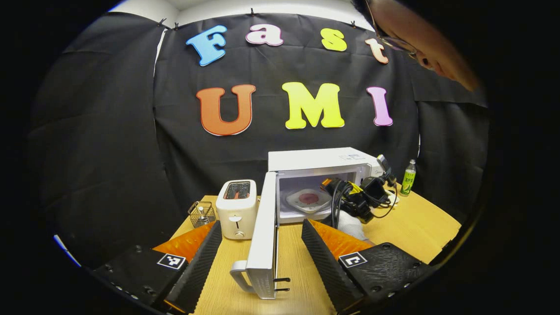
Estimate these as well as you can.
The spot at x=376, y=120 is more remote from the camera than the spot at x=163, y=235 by 8.7 in.
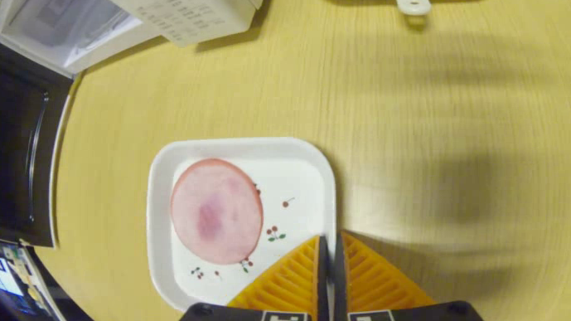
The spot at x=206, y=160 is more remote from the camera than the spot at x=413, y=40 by 1.6 in.
